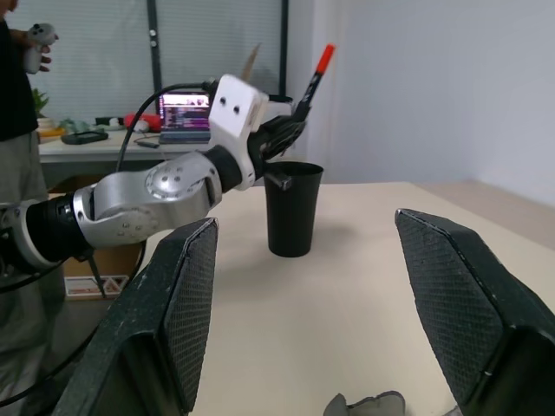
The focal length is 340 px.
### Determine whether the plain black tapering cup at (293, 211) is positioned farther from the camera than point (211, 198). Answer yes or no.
Yes

